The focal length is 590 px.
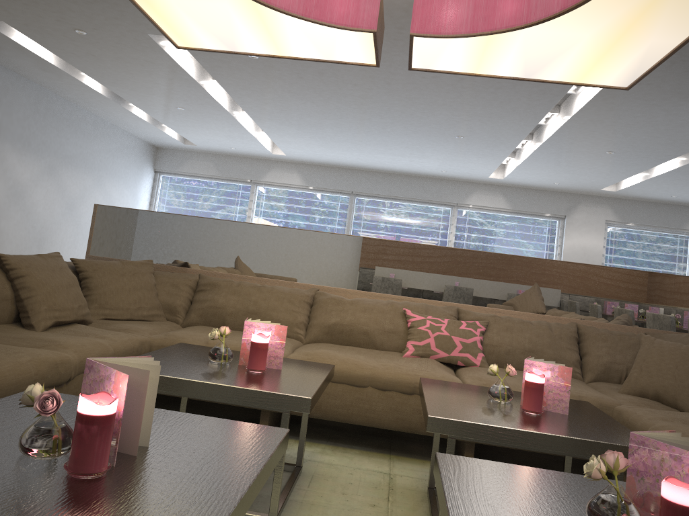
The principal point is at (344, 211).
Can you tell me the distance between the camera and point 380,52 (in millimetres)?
3117

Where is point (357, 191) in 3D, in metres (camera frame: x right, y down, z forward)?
(0.22, -0.33, 10.16)

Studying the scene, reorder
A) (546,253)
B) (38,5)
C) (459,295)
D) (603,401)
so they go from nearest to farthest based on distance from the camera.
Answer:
1. (603,401)
2. (459,295)
3. (38,5)
4. (546,253)

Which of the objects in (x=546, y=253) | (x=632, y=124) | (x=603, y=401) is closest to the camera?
(x=603, y=401)

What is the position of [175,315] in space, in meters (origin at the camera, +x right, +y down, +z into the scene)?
(-0.92, 0.57, 3.25)

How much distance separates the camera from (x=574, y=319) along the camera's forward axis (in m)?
3.40

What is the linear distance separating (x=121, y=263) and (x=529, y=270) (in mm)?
2286

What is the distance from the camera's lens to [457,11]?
8.79 feet

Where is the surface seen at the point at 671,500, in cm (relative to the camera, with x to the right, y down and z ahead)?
(51, 45, 92)

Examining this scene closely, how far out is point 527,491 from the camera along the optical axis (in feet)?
3.90

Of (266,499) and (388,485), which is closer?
(266,499)

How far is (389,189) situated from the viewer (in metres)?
10.1

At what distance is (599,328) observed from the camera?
3.38 meters

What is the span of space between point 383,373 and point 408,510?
0.66m

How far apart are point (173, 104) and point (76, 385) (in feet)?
18.0

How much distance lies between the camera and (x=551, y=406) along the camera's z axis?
2.03m

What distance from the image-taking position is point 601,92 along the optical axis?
4.89 meters

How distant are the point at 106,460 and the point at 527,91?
4771 mm

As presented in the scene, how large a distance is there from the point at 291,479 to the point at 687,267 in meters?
9.47

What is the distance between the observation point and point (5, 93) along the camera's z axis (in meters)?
6.51

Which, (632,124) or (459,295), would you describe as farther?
(632,124)

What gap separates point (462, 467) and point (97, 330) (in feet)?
6.27

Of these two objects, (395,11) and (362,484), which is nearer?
(362,484)
